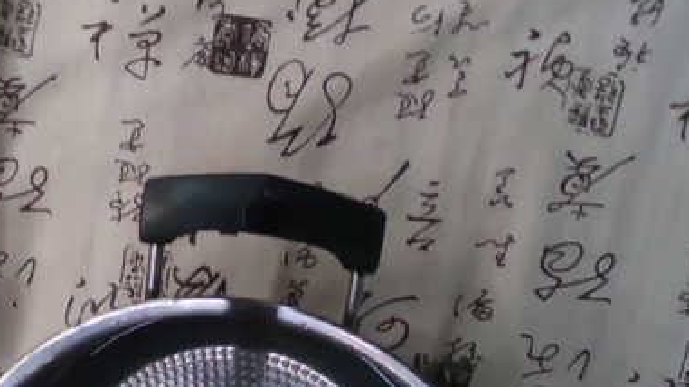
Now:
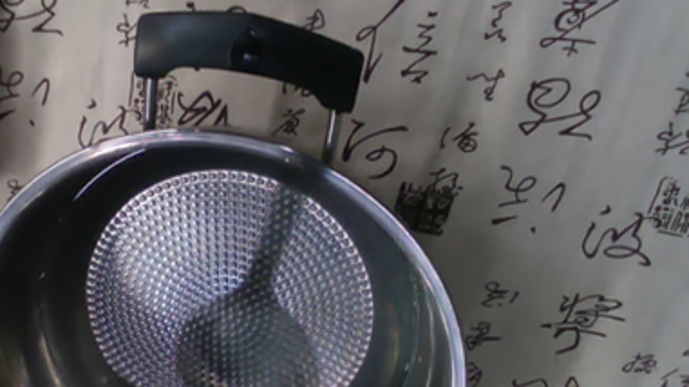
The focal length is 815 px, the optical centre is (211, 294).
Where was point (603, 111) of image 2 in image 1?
[619, 273]
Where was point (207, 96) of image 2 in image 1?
[204, 270]
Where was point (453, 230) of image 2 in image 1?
out of view
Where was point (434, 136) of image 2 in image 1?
[447, 305]
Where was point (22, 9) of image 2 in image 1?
[9, 189]
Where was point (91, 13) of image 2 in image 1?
[82, 191]
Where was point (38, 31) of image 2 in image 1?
[26, 211]
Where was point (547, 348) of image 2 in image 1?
out of view
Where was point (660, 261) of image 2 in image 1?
out of view
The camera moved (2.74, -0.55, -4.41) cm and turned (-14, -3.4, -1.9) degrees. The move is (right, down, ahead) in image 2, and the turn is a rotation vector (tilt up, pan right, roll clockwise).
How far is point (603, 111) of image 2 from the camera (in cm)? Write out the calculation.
Match in image 1: (619, 273)
Lens distortion: small
With the camera's turn undone = (619, 273) rotated by (14, 3.4, 1.9) degrees = (702, 80)
Parallax in x = 702 - 603 = 99 px
Pixels from centre = 702 - 211 = 491 px
Depth = (focal length * move right - pixels from centre * move ahead) / parallax = (815 * 2.74 - 491 * (-4.41)) / 99 = (2233.1 - (-2165.31)) / 99 = 4398.41 / 99 = 44.4 cm
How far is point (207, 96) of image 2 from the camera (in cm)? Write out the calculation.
Match in image 1: (204, 270)
Lens distortion: small
With the camera's turn undone = (204, 270) rotated by (14, 3.4, 1.9) degrees = (258, 66)
Parallax in x = 258 - 207 = 51 px
Pixels from centre = 258 - 211 = 47 px
Depth = (focal length * move right - pixels from centre * move ahead) / parallax = (815 * 2.74 - 47 * (-4.41)) / 51 = (2233.1 - (-207.27)) / 51 = 2440.37 / 51 = 47.9 cm
